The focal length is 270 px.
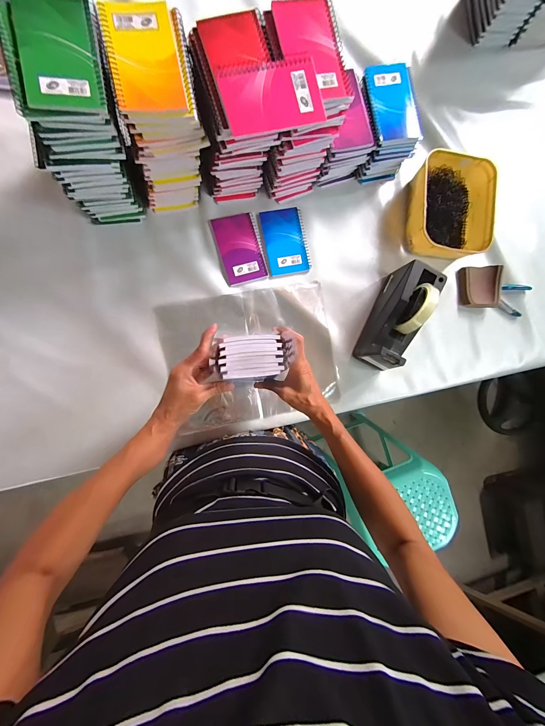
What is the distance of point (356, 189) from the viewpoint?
22.76 inches

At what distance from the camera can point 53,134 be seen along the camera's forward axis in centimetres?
33.8

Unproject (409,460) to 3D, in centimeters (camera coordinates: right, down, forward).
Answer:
(46.9, 33.4, 90.7)

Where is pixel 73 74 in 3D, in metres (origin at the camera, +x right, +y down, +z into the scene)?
(-0.233, -0.339, 0.312)

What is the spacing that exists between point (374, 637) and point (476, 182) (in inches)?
31.55

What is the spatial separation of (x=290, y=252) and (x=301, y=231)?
2.02 inches

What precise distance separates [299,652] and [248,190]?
631 millimetres

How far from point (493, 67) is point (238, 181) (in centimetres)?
70.7

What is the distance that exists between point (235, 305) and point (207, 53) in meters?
0.337

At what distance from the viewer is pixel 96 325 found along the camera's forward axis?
19.08 inches

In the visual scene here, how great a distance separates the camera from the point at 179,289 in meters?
0.520

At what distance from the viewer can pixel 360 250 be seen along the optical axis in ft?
1.880

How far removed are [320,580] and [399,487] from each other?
0.784m

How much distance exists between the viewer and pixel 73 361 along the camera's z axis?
483 millimetres

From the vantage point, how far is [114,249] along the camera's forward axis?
0.497 metres

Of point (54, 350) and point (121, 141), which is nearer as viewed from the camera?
point (121, 141)

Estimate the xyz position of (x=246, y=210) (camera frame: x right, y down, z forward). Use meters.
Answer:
(-0.052, -0.309, 0.539)

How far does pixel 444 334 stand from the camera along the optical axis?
23.91 inches

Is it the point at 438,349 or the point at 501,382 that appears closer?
the point at 438,349

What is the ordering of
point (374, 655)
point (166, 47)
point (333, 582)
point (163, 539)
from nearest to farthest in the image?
1. point (374, 655)
2. point (333, 582)
3. point (163, 539)
4. point (166, 47)

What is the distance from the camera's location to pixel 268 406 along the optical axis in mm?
547

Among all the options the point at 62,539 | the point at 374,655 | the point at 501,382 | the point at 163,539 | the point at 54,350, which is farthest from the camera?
the point at 501,382
